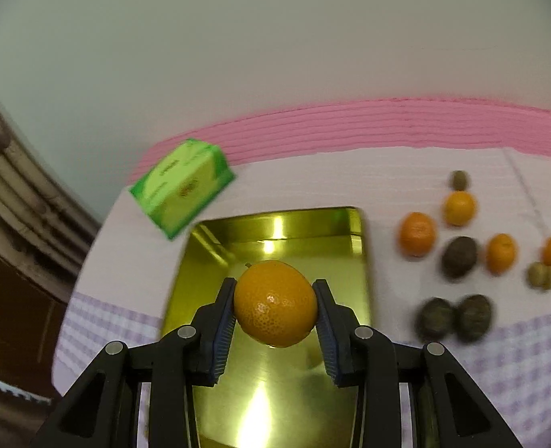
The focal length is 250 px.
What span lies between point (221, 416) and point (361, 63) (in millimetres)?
526

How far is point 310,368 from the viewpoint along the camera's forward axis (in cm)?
20.0

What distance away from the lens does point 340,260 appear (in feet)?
0.802

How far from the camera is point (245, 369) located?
0.717ft

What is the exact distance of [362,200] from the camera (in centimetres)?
27.2

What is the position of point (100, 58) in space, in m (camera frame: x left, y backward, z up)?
(0.357, -0.322, 0.337)

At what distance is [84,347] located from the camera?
308 millimetres

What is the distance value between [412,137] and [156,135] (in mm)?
540

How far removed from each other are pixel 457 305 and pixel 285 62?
16.53 inches

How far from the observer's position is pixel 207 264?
0.293 m

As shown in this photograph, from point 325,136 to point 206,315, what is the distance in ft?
1.055

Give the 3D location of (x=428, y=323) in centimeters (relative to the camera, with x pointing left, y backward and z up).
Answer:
(-12.9, -16.7, -8.5)

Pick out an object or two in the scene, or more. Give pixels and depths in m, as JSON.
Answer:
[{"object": "cloth-covered table", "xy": [313, 181], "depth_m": 0.310}, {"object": "green box", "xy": [181, 188], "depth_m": 0.309}, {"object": "open tin", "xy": [349, 254], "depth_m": 0.244}]

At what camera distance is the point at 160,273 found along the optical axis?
32.4cm

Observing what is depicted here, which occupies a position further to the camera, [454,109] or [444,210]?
[454,109]

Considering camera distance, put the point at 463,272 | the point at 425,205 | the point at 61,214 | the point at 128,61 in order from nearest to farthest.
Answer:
the point at 463,272 → the point at 425,205 → the point at 128,61 → the point at 61,214

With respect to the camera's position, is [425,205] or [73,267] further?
[73,267]

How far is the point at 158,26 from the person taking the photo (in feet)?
0.938
